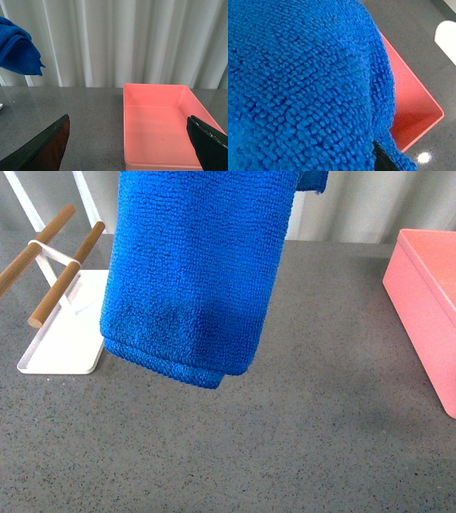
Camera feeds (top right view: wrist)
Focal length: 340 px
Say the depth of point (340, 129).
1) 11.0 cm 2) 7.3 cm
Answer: 2) 7.3 cm
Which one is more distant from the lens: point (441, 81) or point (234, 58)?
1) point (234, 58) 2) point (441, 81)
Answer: 2) point (441, 81)
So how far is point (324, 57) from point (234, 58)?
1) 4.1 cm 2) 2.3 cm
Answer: 2) 2.3 cm
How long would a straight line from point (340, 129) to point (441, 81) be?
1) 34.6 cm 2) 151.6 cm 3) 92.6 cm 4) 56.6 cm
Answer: 3) 92.6 cm
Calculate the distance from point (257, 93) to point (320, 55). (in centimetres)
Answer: 1.9 cm
